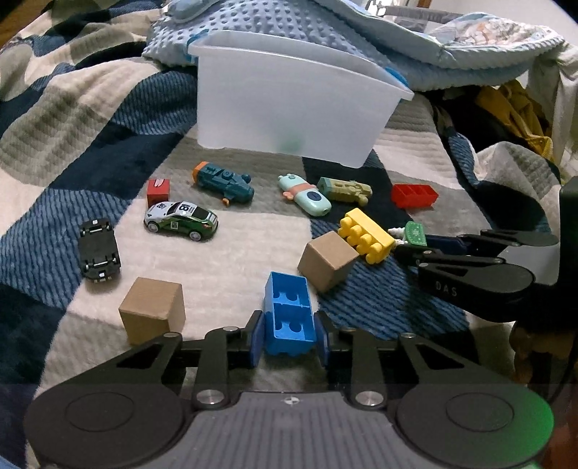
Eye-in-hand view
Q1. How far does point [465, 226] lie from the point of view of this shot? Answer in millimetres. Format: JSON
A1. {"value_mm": 324}

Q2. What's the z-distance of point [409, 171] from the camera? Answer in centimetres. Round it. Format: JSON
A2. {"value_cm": 41}

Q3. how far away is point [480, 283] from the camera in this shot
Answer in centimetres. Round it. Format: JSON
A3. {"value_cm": 13}

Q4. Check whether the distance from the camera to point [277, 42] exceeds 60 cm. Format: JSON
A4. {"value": false}

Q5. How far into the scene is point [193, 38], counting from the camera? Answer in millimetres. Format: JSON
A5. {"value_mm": 229}

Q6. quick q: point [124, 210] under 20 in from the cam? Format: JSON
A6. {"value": true}

